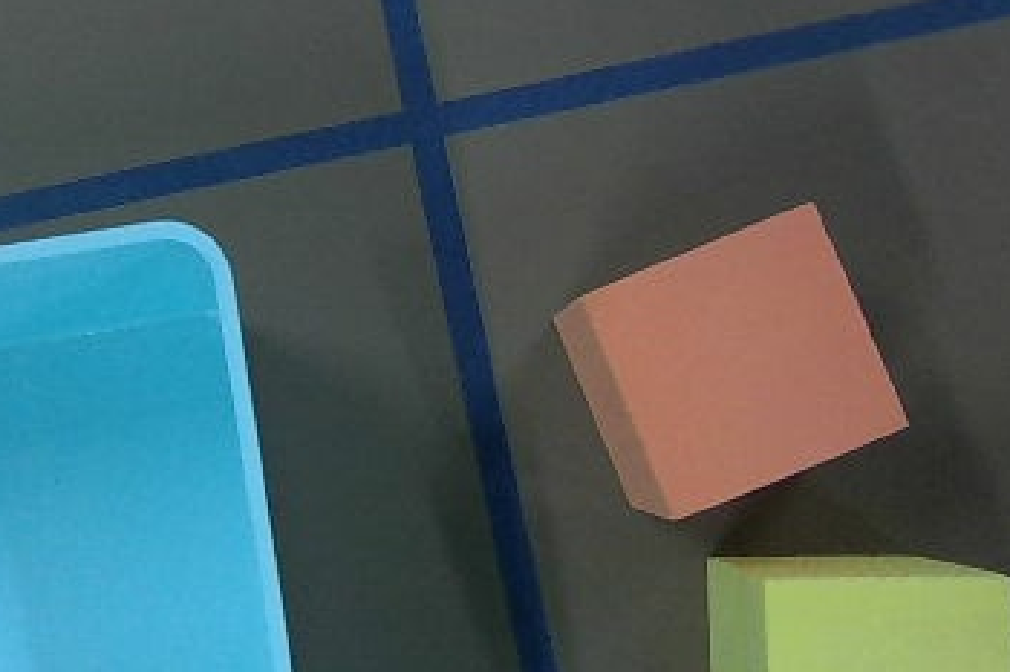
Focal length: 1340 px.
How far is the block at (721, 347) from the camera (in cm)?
33.4
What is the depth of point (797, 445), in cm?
33.4
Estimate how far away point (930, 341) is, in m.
0.390
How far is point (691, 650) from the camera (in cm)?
39.0
